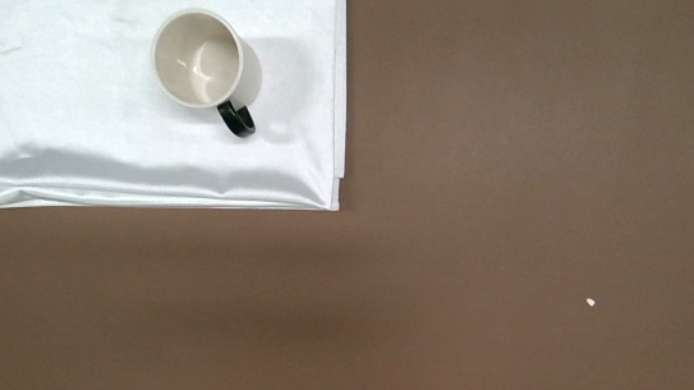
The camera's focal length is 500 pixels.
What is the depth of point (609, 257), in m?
0.576
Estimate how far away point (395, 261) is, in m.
0.592
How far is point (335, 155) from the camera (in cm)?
57.3
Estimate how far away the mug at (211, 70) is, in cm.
55.2
